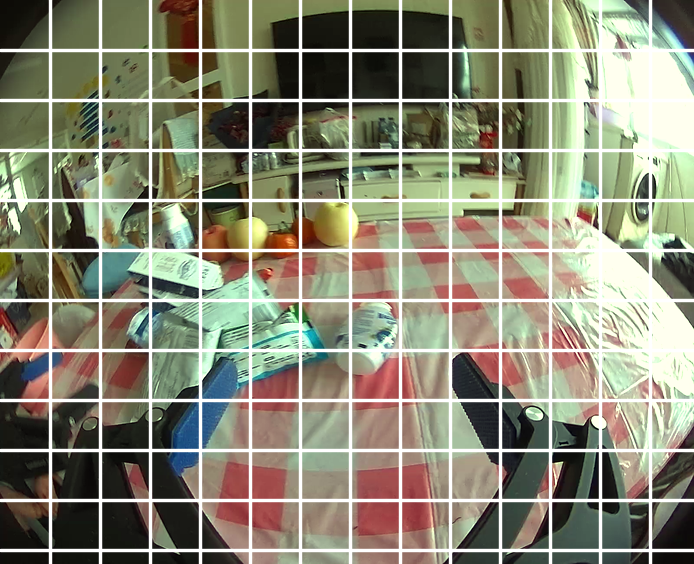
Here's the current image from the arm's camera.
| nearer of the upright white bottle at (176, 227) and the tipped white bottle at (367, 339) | The tipped white bottle. |
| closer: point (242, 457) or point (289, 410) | Point (242, 457). |
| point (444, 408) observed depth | 8.0 in. |
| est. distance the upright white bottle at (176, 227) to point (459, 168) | 58.7 in. |
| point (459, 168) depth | 53.7 in. |
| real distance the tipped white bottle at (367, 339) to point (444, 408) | 3.8 in. |
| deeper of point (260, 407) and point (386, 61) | Point (386, 61). |
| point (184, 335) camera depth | 9.8 in. |
